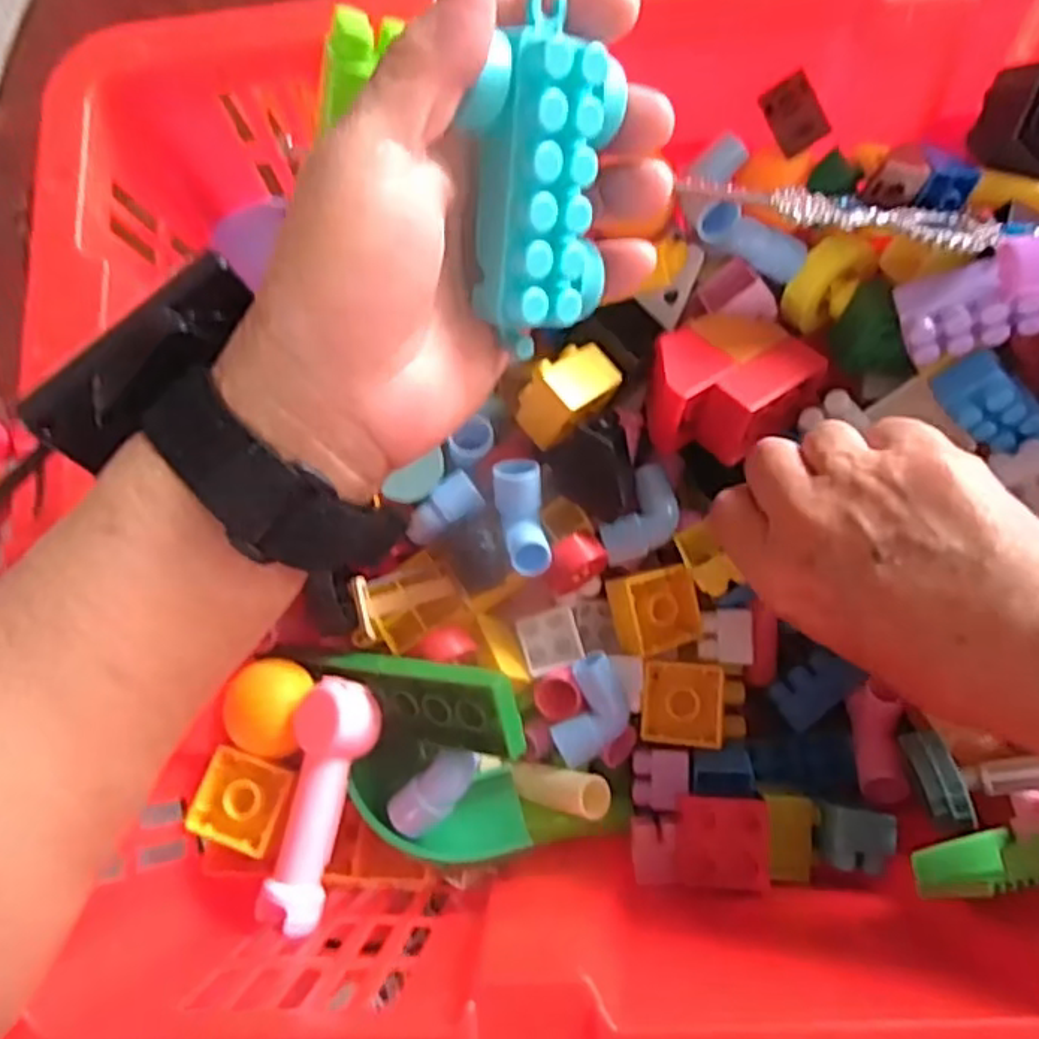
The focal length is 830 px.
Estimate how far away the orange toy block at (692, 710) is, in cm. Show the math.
Edge pixels: (640, 704), (743, 704)
Physical span ≈ 4.3 cm
Span in pixels = 743 - 640 = 103 px
Distance from the camera = focal length × physical span / span in pixels = 830 × 4.3 / 103 = 34.7 cm
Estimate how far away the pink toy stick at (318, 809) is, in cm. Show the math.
Edge pixels: (349, 680), (270, 925)
Physical span ≈ 9.5 cm
Span in pixels = √((349 - 270)² + (925 - 680)²) = 257 px
Distance from the camera = focal length × physical span / span in pixels = 830 × 9.5 / 257 = 30.7 cm
